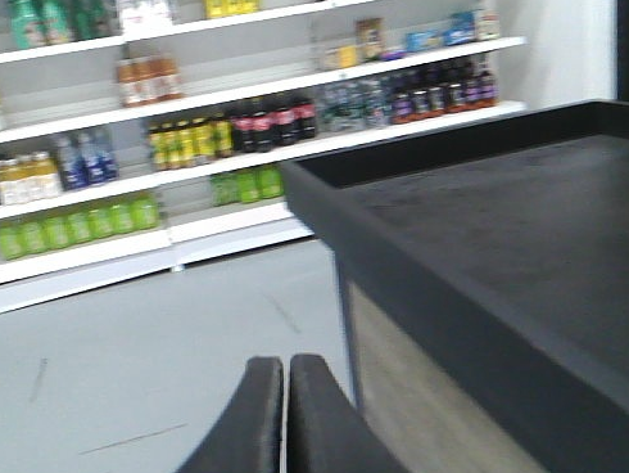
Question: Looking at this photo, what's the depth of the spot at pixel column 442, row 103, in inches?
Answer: 121.8 in, roughly.

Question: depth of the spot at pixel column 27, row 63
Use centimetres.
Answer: Estimated at 273.4 cm.

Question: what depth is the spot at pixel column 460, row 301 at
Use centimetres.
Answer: 64.4 cm from the camera.

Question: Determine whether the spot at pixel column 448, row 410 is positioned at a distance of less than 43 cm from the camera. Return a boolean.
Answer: false

